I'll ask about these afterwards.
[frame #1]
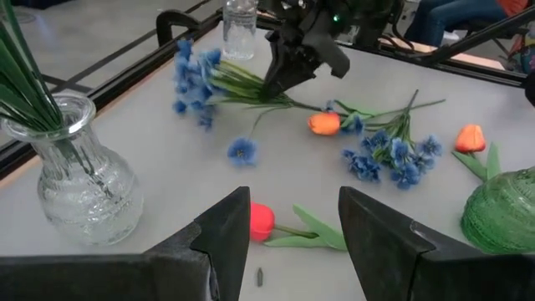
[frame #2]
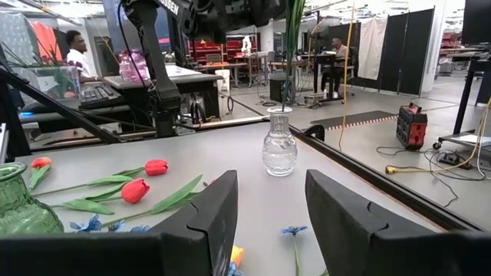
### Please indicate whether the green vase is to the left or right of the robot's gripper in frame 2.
left

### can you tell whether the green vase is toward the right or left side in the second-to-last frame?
right

